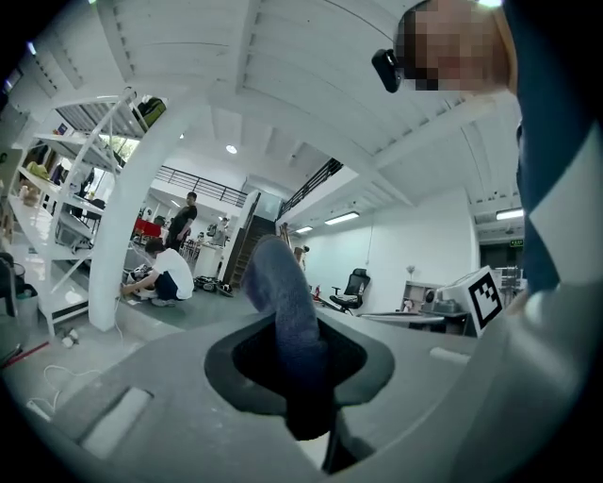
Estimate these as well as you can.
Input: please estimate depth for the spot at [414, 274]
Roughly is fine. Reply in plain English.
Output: I'd say 1.9 meters.
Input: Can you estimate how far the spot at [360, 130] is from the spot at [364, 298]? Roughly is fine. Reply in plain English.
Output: Best guess: 2.9 meters.
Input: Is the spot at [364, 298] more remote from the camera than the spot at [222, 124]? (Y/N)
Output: N
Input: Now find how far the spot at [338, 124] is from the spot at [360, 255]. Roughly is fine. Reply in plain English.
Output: 2.7 meters or so.
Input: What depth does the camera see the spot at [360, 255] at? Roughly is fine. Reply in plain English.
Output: Approximately 3.2 meters.
